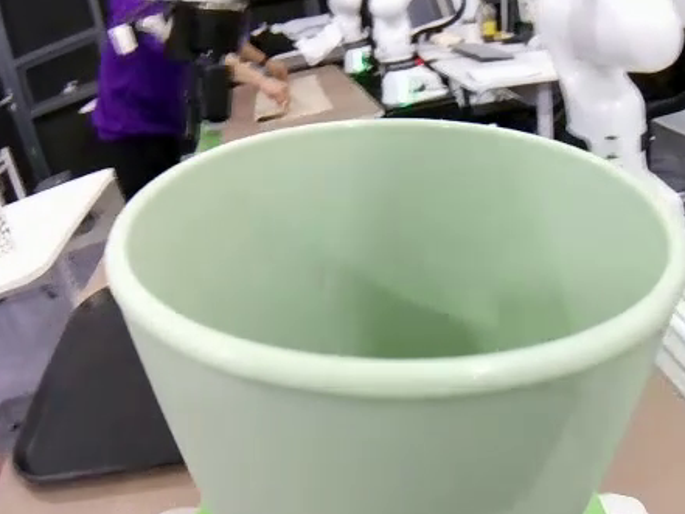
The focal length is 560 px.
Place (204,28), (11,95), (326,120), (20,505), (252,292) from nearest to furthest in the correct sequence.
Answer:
(252,292) → (20,505) → (204,28) → (326,120) → (11,95)

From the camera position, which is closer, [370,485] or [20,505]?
[370,485]

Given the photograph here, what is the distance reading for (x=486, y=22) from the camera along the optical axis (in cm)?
263.5

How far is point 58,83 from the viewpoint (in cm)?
415.9

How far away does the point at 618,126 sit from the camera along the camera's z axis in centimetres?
69.2

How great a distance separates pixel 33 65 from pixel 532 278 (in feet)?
16.419

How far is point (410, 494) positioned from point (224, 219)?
0.068m

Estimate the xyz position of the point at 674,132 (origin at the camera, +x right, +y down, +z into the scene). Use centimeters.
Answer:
(208.0, -82.9, 307.9)

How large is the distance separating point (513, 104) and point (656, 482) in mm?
2484

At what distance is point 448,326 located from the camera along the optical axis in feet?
0.428

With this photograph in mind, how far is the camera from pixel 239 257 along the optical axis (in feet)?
0.375

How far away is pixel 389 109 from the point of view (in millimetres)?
1713

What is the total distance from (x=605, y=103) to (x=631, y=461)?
0.534 meters

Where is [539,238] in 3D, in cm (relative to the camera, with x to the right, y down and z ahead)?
(4.0, -0.4, 10.9)

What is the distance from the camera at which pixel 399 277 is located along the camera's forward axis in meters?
0.130

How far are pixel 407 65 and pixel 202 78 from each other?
51.32 inches

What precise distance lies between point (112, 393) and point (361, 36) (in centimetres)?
228.6

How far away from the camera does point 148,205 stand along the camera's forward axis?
90 millimetres

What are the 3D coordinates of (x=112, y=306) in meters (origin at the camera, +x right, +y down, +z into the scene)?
(-0.293, 0.059, 0.673)

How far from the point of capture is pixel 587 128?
717 millimetres

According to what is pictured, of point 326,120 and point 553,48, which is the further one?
point 326,120

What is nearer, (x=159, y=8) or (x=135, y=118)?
(x=159, y=8)

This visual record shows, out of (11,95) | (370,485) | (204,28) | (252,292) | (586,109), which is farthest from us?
(11,95)
